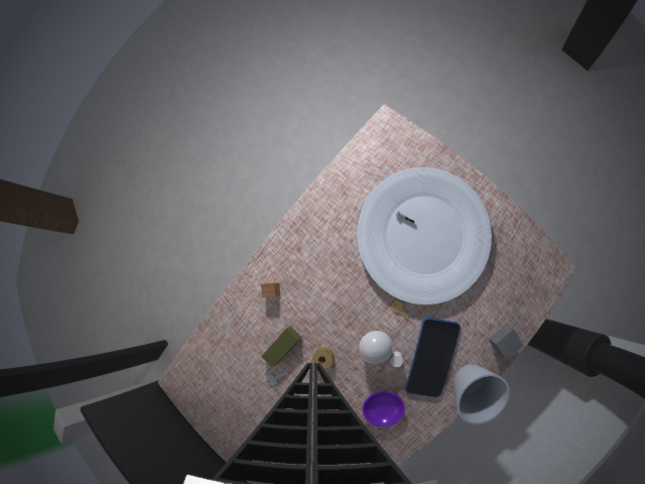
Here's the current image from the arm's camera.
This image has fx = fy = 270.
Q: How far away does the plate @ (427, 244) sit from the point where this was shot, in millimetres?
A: Approximately 434 mm.
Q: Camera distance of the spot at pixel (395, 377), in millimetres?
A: Roughly 423 mm.
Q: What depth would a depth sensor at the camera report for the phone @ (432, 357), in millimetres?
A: About 405 mm from the camera.
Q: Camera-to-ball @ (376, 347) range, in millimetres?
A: I'd say 387 mm.
